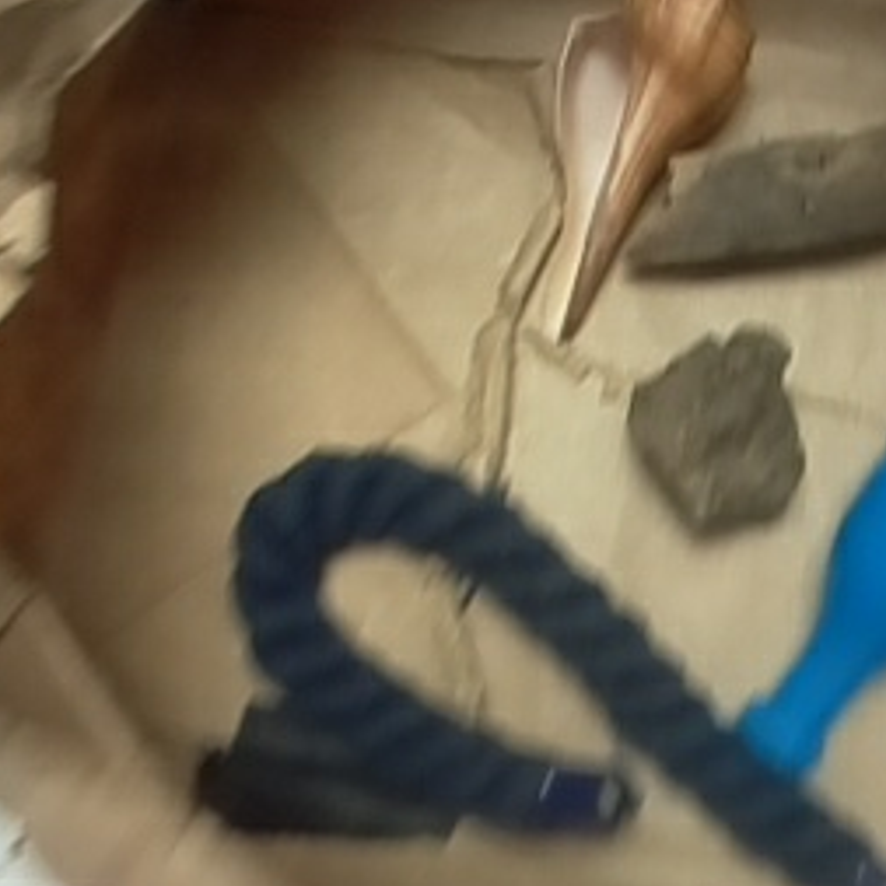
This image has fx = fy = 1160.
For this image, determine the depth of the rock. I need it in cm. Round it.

24

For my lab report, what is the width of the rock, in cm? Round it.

3

